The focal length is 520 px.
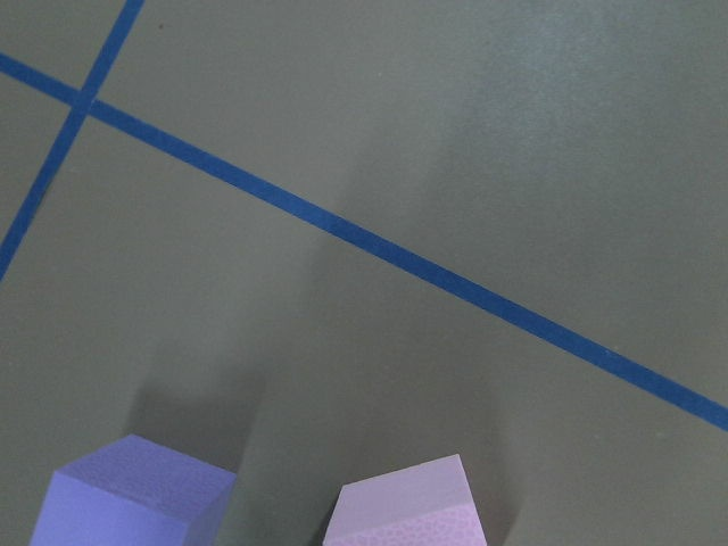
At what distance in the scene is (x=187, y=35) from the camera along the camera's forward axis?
0.28m

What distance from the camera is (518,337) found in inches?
10.27

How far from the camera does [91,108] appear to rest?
288 mm

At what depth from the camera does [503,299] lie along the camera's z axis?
26.2 cm

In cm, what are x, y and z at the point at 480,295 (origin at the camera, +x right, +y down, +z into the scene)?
(5.8, 1.2, 26.4)

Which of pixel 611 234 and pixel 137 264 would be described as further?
pixel 137 264

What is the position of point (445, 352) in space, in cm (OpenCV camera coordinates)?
(4.1, 4.1, 26.4)

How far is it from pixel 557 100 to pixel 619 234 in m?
0.07

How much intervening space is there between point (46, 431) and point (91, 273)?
0.290ft

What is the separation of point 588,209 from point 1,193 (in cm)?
31.4

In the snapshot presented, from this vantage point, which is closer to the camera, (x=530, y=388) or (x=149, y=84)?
(x=530, y=388)

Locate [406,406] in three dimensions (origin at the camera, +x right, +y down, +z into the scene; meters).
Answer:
(0.021, 0.068, 0.265)

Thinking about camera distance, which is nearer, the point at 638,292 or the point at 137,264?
the point at 638,292

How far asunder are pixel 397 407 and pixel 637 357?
0.12m

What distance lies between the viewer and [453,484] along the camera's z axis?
22.2 centimetres

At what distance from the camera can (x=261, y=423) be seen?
0.27 m

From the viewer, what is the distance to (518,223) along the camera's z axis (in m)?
0.26

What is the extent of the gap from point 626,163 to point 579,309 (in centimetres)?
7.6

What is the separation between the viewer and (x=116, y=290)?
0.28m

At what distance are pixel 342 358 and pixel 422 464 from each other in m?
0.07

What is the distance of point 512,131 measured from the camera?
26.6 centimetres
